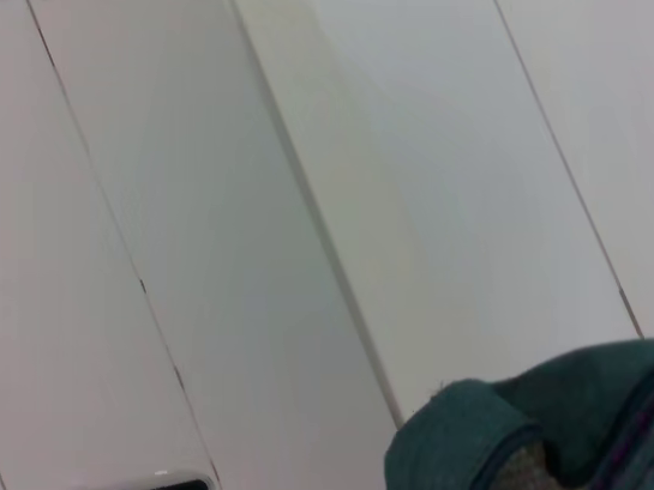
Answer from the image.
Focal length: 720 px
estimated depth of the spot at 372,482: 1.5 m.
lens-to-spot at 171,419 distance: 1.5 m.
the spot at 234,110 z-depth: 1.5 m.
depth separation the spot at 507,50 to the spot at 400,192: 0.3 m.
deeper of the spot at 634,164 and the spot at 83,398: The spot at 83,398.
